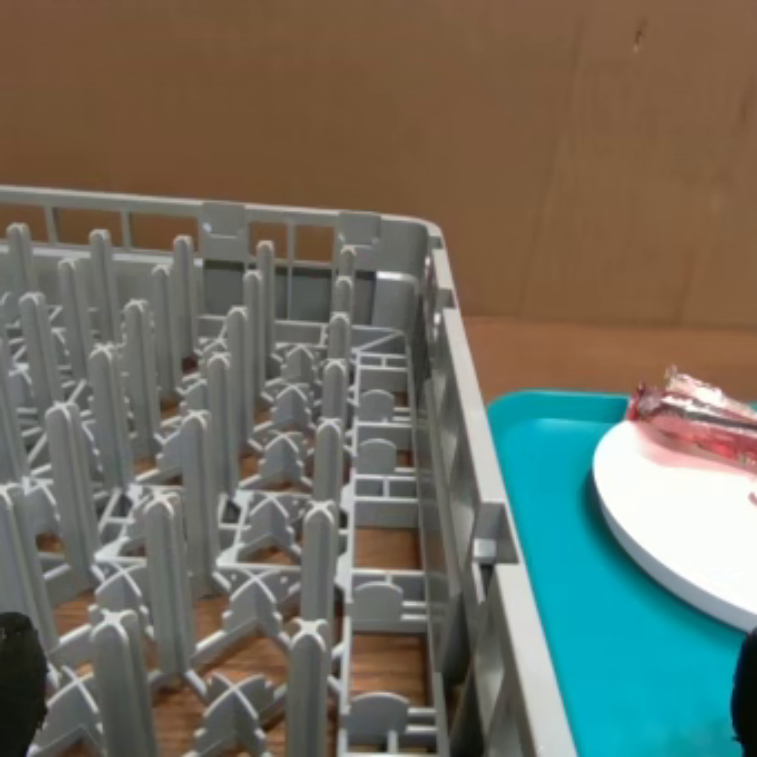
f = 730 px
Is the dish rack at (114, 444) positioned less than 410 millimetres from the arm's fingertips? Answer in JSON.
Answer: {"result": true}
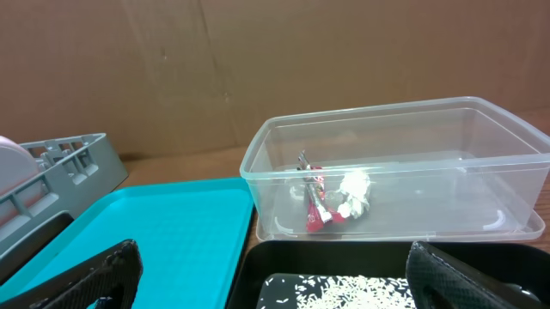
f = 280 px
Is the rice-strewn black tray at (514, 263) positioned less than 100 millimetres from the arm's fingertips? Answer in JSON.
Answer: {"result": false}
